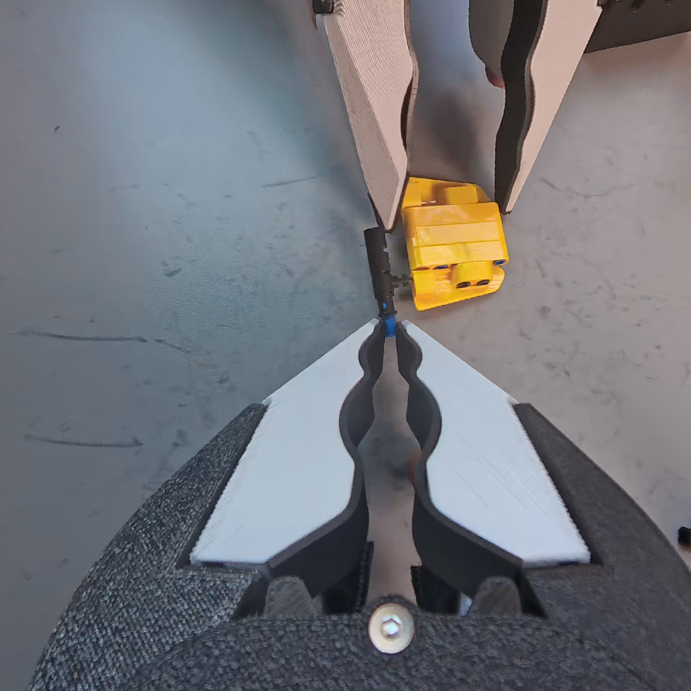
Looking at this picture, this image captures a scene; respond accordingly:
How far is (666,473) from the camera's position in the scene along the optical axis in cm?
14.1

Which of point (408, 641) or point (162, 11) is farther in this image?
point (162, 11)

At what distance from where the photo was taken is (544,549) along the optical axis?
0.196 ft

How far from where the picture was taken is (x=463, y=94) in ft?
0.574

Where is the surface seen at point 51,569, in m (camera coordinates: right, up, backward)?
(-0.095, -0.075, -0.145)

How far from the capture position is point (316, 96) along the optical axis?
0.176 metres

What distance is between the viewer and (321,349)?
15.6cm

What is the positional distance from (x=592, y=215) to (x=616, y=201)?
13 mm

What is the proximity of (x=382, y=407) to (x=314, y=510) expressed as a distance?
83mm

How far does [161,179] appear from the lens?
0.171m

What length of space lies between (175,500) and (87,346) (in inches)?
4.21

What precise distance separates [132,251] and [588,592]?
17.4 centimetres

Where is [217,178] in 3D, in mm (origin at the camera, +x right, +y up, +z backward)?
(-48, 64, -170)

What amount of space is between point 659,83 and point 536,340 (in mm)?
135

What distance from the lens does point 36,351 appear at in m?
0.160

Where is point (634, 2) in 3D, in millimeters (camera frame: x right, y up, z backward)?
(116, 136, -155)

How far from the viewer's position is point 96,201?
0.170 metres

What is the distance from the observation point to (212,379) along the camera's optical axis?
15.5cm

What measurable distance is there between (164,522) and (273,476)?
0.019 m
